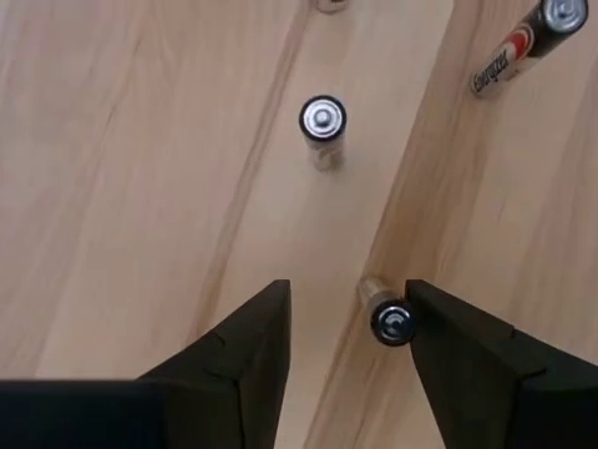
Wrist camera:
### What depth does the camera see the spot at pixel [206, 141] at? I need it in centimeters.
13.0 centimeters

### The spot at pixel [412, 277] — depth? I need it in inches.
4.9 inches

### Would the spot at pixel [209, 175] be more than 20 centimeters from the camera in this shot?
nope

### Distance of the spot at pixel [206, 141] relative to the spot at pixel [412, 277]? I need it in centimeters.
7.8 centimeters

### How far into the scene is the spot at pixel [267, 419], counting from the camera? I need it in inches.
3.3 inches

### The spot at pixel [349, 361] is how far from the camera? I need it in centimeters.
12.7 centimeters

